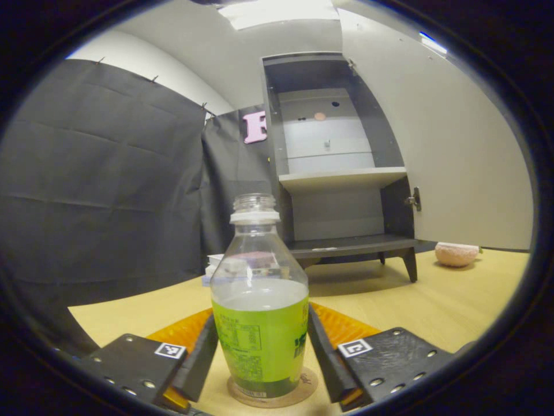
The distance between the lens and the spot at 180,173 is 1157 mm.
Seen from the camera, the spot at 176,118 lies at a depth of 1153 mm.
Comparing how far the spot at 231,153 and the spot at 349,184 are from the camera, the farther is the spot at 231,153.
